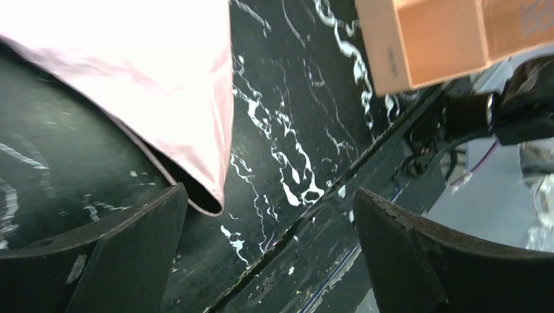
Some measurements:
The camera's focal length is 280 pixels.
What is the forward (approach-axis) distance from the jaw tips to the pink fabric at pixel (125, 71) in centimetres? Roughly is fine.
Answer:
5
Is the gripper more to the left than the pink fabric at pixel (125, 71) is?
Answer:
No.
